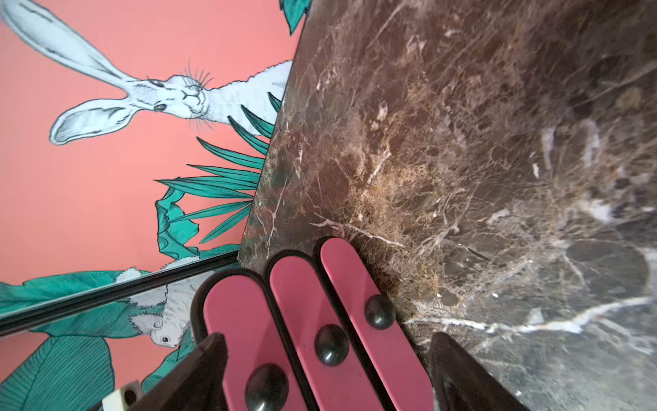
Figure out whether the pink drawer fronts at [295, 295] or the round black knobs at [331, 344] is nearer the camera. the round black knobs
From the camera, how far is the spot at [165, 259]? 62.7 cm
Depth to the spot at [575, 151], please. 13.1 cm
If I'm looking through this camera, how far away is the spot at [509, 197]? 15.8 cm
